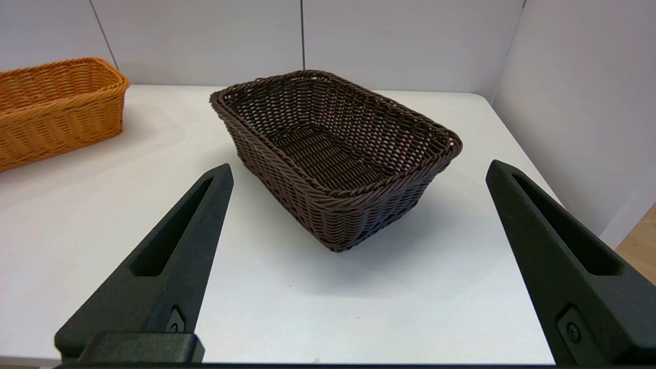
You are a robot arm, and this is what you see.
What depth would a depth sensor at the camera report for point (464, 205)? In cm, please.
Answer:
37.5
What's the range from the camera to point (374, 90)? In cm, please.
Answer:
65.3
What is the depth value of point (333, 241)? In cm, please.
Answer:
30.6
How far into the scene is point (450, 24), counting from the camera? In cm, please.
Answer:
56.4
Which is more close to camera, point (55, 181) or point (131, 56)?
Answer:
point (55, 181)
